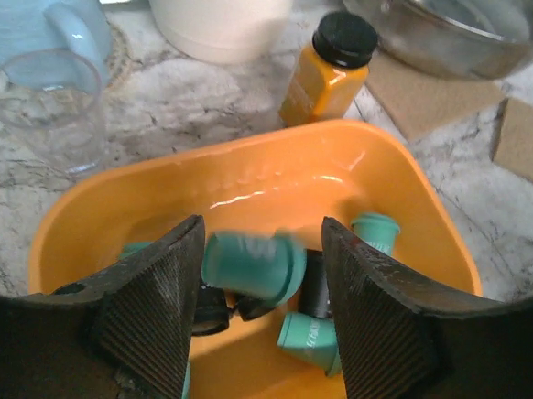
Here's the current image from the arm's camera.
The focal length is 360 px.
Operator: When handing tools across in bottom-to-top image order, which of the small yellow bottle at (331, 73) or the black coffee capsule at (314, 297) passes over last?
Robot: the small yellow bottle
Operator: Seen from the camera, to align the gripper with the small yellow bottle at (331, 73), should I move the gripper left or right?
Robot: right
